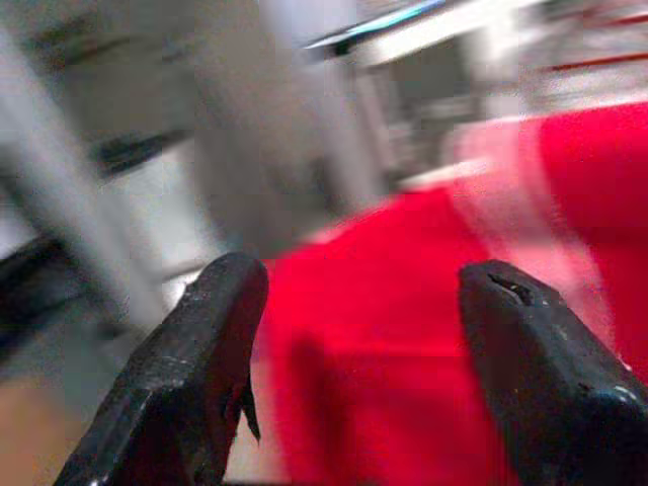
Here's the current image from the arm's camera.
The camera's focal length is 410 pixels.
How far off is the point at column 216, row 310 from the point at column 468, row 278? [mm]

It's about 53 mm.

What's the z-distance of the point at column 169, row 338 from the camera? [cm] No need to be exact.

7 cm from the camera.

